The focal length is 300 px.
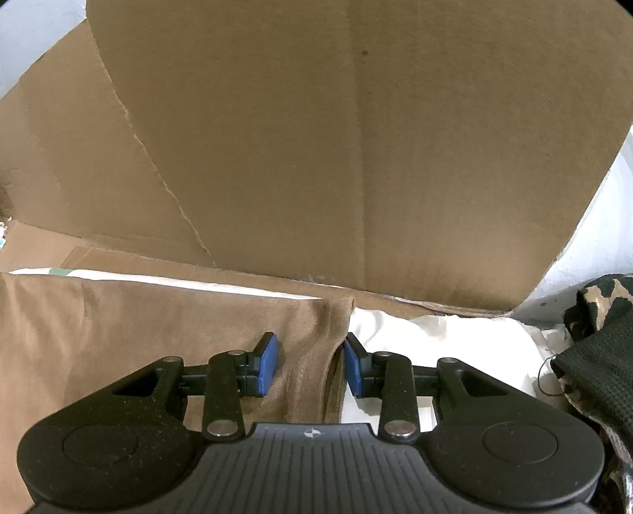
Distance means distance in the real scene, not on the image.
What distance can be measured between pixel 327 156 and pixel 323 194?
0.02 m

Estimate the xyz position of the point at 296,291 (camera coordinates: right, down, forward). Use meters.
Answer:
(-0.014, 0.024, 0.205)

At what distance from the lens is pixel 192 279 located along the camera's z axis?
0.22 meters

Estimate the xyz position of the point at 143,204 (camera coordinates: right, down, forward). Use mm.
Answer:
(-139, -43, 209)

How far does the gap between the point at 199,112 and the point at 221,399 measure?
12.4 centimetres

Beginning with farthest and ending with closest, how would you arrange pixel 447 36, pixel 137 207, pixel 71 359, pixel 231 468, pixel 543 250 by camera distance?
pixel 137 207
pixel 71 359
pixel 543 250
pixel 447 36
pixel 231 468

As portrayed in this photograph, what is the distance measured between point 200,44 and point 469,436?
0.16m

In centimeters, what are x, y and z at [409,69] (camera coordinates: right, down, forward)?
(3.3, -6.7, 8.8)

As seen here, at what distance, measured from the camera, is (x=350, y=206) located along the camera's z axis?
14.7 centimetres

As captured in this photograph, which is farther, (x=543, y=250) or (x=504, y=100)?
(x=543, y=250)

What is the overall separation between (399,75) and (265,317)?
0.473ft

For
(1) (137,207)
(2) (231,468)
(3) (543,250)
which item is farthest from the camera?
(1) (137,207)

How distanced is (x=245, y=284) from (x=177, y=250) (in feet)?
0.25

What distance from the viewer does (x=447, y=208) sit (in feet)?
0.42

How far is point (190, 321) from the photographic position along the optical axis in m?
0.18

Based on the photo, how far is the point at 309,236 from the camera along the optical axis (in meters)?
0.17

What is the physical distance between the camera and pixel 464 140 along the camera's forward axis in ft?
0.34

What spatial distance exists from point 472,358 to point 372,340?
0.06 m

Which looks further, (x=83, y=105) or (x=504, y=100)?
(x=83, y=105)

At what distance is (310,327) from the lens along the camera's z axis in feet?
0.52

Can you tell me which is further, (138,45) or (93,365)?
(93,365)

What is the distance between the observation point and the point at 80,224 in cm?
27.4

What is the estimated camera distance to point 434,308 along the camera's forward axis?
0.18m
